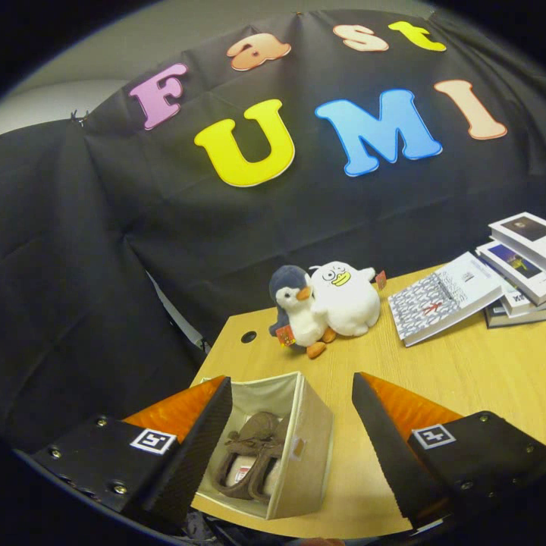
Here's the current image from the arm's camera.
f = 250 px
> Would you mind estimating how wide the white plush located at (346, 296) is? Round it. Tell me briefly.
I'd estimate 15 cm.
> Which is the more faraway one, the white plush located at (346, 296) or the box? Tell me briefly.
The more distant is the white plush.
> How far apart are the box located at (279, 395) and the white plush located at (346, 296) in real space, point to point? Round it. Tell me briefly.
Straight line: 28 cm.
